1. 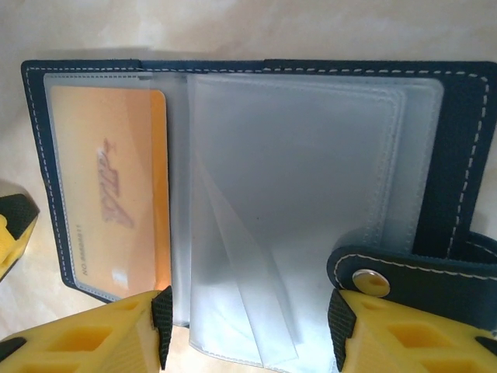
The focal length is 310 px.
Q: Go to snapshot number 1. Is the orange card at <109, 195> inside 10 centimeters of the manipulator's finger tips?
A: Yes.
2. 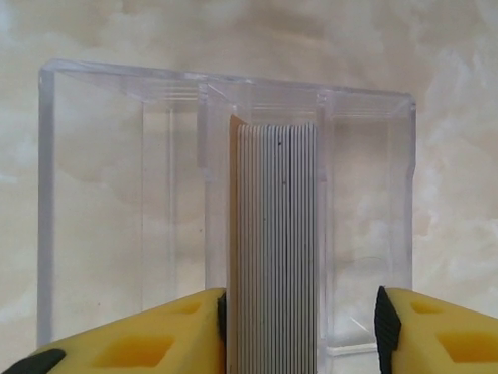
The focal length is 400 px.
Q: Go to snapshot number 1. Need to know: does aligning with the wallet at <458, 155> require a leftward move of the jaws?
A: No.
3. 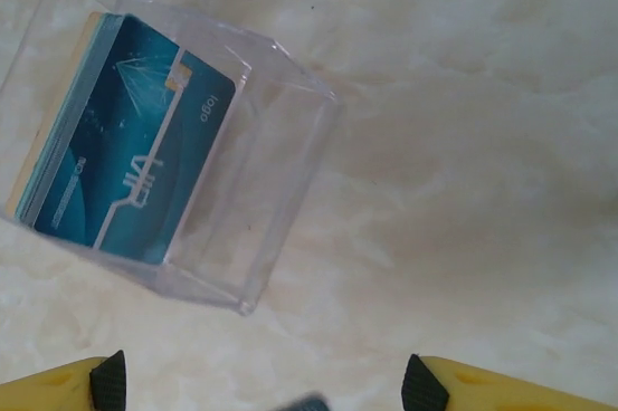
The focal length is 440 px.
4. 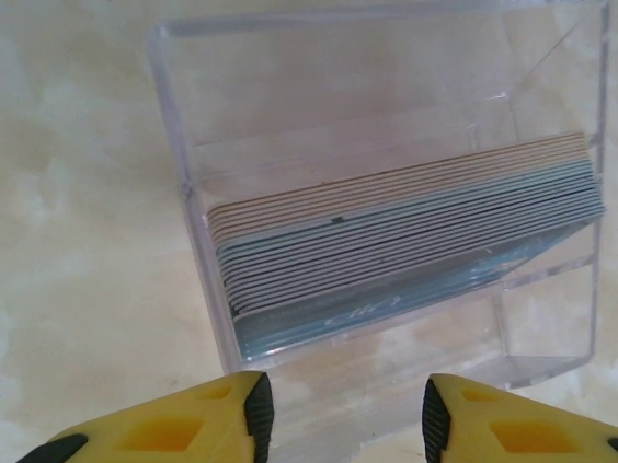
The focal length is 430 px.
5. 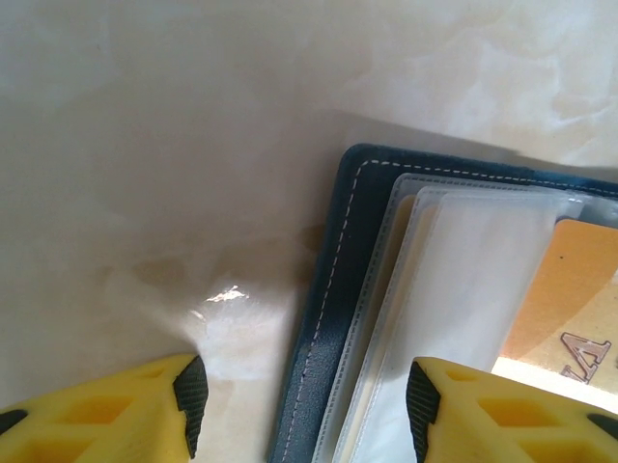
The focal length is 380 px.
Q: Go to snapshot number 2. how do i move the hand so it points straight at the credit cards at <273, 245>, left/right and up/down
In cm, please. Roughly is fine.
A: Left: 1 centimeter; up: 2 centimeters.
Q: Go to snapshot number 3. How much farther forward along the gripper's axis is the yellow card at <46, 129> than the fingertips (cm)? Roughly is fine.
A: 9 centimeters.
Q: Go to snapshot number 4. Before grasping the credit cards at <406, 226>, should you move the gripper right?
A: Yes.
